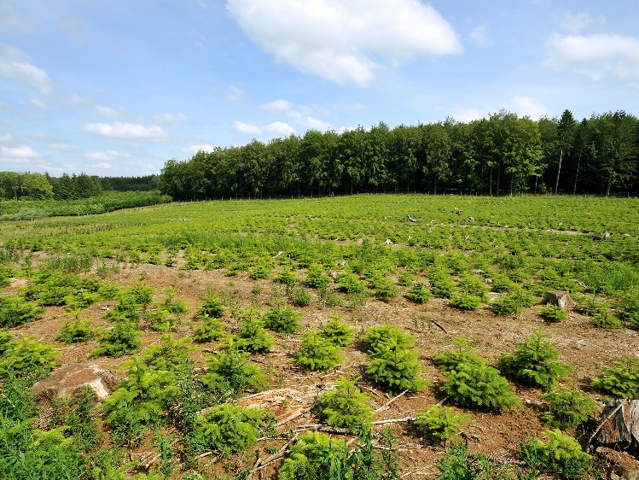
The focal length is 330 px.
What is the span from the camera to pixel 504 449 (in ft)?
16.0

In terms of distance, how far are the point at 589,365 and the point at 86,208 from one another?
78.8 meters

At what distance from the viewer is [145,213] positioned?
194 feet

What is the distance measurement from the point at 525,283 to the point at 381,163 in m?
63.4

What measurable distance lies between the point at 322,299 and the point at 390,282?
256cm

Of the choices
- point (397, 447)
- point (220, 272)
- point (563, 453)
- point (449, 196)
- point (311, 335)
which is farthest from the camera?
point (449, 196)

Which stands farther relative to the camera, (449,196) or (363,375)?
(449,196)

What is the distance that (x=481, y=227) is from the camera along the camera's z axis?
27.6 metres

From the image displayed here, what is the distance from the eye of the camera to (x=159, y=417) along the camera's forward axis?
18.7ft

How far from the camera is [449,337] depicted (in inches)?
344

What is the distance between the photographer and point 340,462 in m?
4.02

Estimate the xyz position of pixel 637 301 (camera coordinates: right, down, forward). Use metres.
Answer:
(8.79, 1.71, 9.21)

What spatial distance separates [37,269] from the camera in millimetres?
17249

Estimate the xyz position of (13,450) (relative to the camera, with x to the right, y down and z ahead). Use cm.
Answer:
(-355, 244, 382)

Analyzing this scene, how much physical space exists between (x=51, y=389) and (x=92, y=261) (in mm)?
14162

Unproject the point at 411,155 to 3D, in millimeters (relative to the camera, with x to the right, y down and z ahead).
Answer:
(19417, -17885, 70004)

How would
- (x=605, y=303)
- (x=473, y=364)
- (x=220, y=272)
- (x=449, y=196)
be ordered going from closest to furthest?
(x=473, y=364) < (x=605, y=303) < (x=220, y=272) < (x=449, y=196)

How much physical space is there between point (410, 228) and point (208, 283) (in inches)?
725

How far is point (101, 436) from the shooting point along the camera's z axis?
5.23 metres

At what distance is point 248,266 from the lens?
1602 centimetres

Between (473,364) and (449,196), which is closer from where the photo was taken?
(473,364)

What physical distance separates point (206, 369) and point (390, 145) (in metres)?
74.1

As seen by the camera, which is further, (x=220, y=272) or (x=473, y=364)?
(x=220, y=272)
